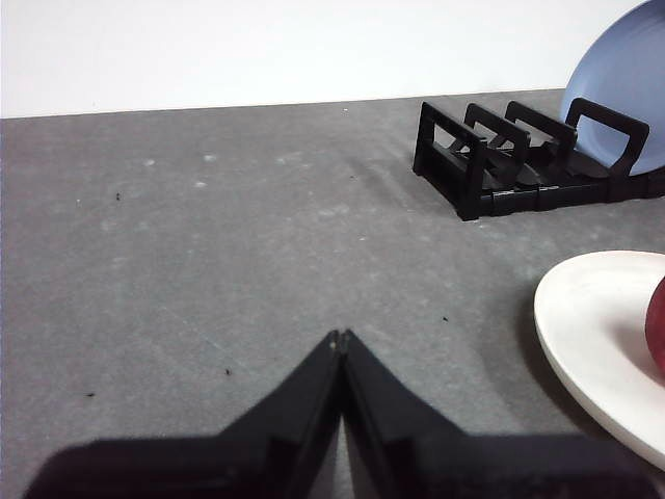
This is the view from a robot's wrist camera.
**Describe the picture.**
A dark gripper reaches over a grey tabletop with a black rack holding a blue dish at the back right and a white plate with a red, rounded object on it at the right edge.

**Looking at this photo, what's the depth of the spot at (x=55, y=221), in cm?**
41.1

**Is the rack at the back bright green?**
No, the rack is black.

**Depth estimate for the large round cream-white yellow plate at (x=592, y=333), please. Answer in cm.**
31.3

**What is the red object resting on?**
A white plate.

